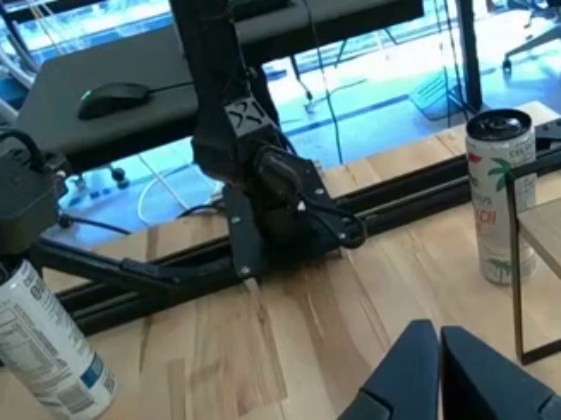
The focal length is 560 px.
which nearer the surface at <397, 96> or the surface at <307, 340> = surface at <307, 340>
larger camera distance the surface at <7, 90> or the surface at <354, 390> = surface at <7, 90>
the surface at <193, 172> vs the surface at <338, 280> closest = surface at <338, 280>
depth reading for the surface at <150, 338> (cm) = 60
